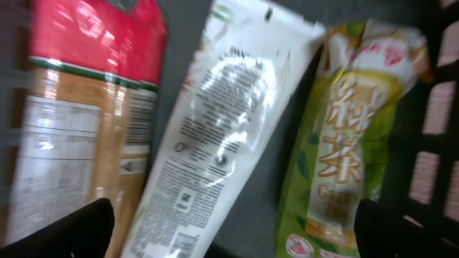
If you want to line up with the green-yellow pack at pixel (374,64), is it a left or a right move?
right

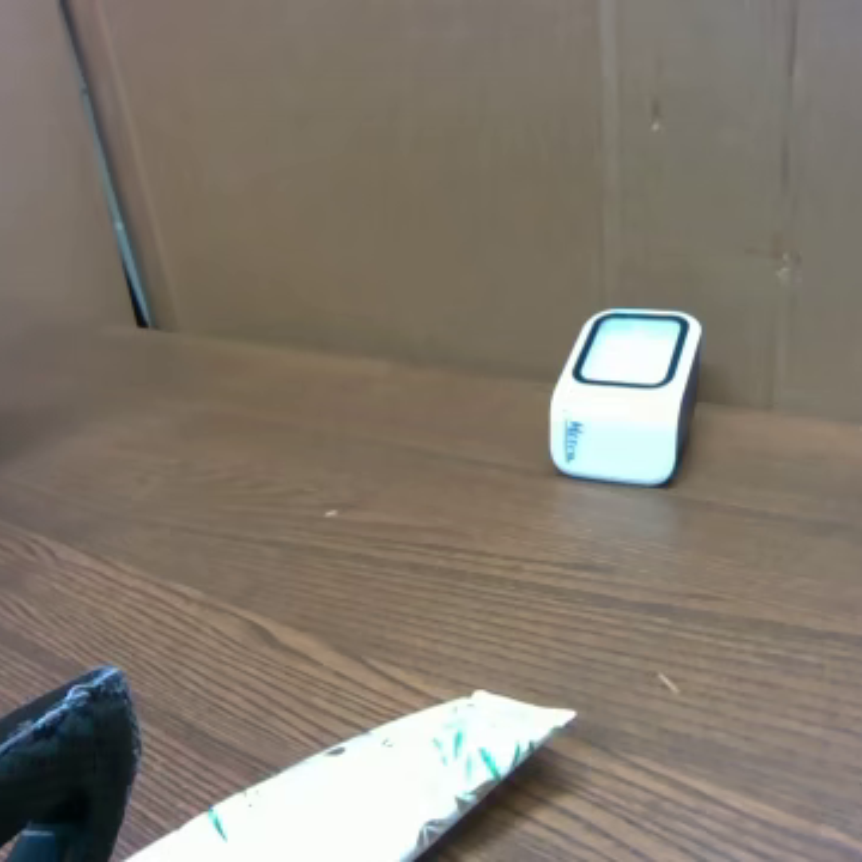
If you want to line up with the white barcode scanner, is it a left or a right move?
right

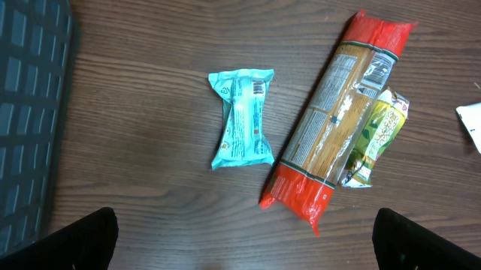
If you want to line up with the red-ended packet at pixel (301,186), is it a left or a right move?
right

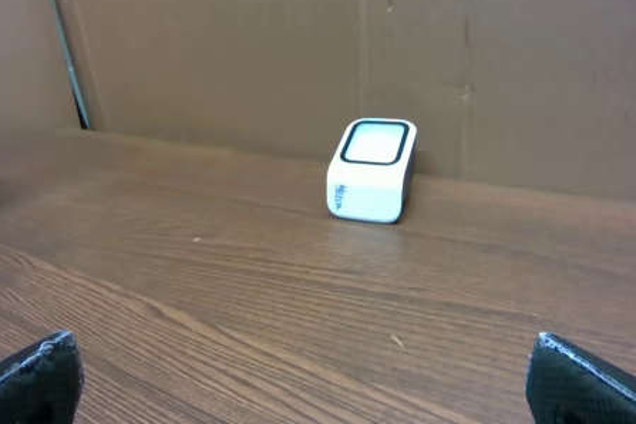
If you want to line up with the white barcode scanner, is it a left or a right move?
right

